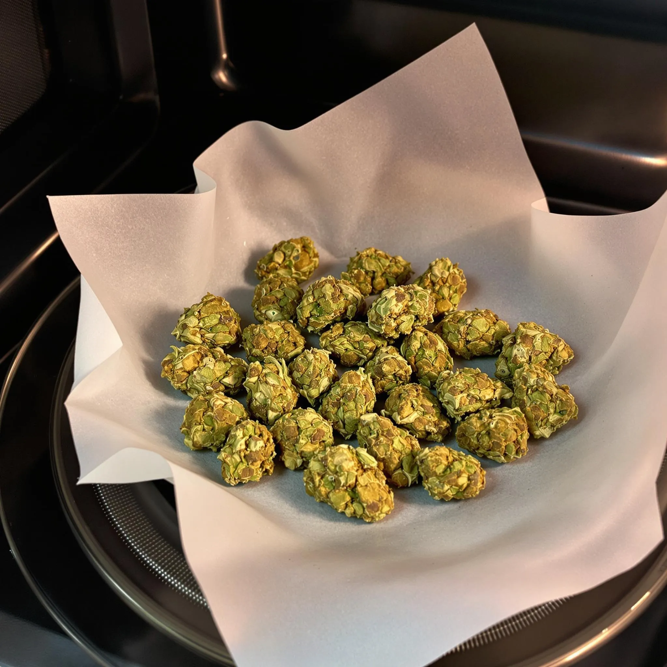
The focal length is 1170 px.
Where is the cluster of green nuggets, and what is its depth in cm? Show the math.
Location: (359, 390)
Opposite edges: (162, 367), (572, 397)
Size in the image = √((572 - 162)² + (397 - 367)²) = 411 px
Actual size ≈ 17.0 cm
Depth = focal length · actual size / size in the image = 1170 · 17.0 / 411 = 48.4 cm
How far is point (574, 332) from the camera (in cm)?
50.4
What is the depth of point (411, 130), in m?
0.552
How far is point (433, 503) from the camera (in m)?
0.453
